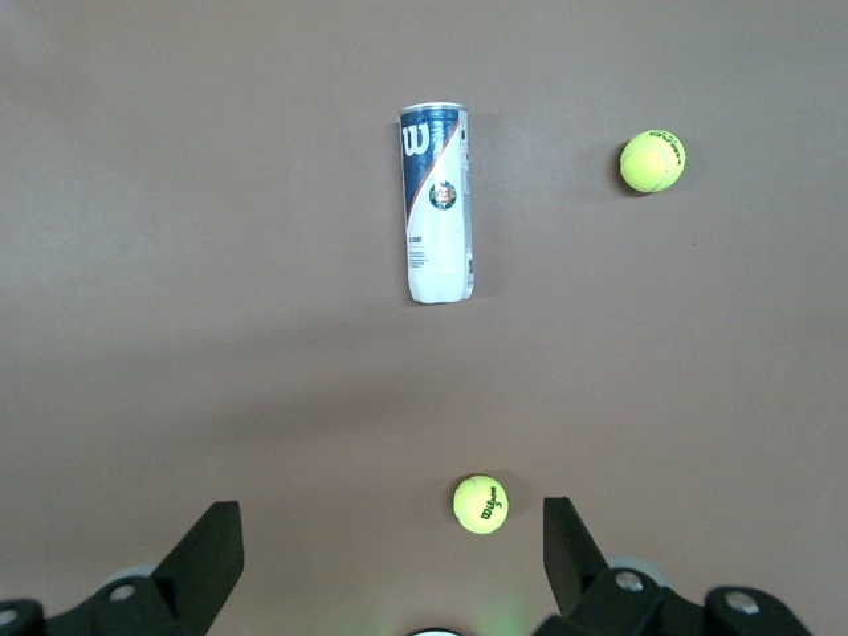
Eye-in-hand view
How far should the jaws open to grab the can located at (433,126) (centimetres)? around 7.1 centimetres
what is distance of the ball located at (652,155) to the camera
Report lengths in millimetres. around 547 millimetres
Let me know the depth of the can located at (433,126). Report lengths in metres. around 0.531 metres
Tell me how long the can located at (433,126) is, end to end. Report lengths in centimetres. around 20.9 centimetres
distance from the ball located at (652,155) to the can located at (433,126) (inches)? around 9.3 inches
